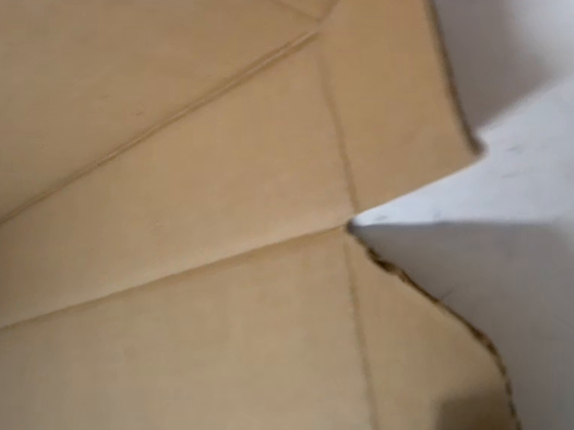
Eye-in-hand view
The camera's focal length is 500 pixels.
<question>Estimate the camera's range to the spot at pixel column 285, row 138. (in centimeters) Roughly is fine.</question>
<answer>13 centimeters.</answer>
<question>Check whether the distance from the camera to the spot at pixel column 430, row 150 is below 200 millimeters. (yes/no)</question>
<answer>Yes.</answer>
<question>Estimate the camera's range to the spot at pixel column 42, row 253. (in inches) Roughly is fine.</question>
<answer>9 inches.</answer>
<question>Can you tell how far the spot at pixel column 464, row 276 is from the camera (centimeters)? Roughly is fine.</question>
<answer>11 centimeters.</answer>
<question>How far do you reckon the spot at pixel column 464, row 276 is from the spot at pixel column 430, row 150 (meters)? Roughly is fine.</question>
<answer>0.03 meters.</answer>
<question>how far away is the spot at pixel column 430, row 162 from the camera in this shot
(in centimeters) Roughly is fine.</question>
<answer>9 centimeters.</answer>
